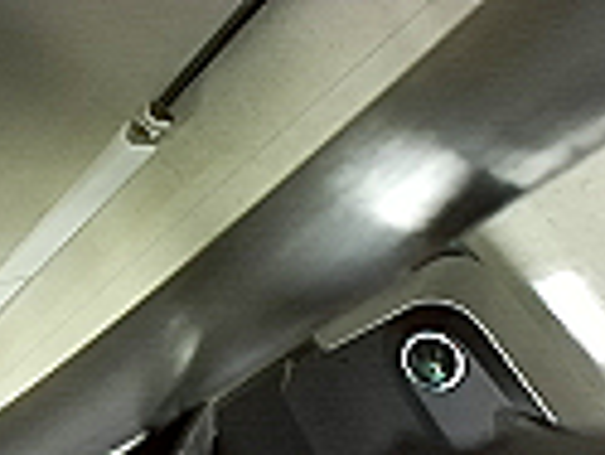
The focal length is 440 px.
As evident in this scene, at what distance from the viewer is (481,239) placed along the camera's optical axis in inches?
25.41

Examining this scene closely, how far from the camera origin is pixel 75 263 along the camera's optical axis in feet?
3.411

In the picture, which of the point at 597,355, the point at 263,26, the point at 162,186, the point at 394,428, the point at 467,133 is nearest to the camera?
the point at 467,133

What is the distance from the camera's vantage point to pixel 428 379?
0.398m

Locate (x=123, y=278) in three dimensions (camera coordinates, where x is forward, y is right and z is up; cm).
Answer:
(97.5, -40.6, -11.5)

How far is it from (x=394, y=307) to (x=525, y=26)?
0.369 meters

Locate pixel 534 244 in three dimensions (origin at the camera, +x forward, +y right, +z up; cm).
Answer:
(61.9, 32.1, -2.3)

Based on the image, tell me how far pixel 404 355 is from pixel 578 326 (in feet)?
1.128

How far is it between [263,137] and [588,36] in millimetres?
721

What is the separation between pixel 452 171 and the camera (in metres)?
0.083

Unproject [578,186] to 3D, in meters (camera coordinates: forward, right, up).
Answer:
(0.595, 0.365, 0.055)

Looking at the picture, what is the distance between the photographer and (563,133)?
0.082 m

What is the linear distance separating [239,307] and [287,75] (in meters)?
0.700

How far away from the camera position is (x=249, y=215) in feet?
0.302

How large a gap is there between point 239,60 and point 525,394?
0.662m

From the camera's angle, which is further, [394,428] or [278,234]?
[394,428]

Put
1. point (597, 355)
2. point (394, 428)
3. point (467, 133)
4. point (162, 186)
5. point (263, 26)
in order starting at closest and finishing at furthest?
point (467, 133)
point (394, 428)
point (597, 355)
point (263, 26)
point (162, 186)

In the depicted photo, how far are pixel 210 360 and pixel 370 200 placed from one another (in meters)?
0.050

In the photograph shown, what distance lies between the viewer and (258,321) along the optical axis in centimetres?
9.4

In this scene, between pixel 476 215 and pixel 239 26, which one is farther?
pixel 239 26

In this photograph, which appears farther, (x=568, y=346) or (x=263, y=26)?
(x=263, y=26)

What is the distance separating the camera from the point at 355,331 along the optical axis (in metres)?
0.440

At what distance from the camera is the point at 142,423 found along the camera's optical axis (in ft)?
0.347
